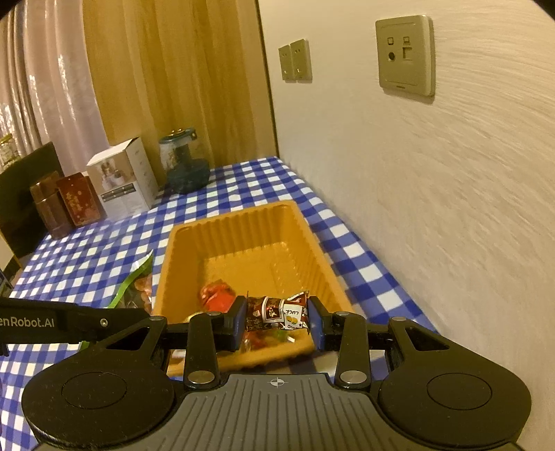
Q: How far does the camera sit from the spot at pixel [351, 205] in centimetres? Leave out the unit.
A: 43.4
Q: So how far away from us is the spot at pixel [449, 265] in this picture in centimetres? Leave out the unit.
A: 23.2
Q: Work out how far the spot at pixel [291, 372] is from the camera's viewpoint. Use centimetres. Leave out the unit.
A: 26.1
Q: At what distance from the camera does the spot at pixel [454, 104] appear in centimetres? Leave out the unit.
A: 16.5
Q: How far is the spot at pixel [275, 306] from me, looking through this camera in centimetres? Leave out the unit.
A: 13.6
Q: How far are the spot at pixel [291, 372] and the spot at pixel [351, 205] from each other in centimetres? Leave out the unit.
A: 29.2
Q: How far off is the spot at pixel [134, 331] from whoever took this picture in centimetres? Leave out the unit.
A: 7.5
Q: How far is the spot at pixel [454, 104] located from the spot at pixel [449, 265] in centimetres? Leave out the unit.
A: 16.3
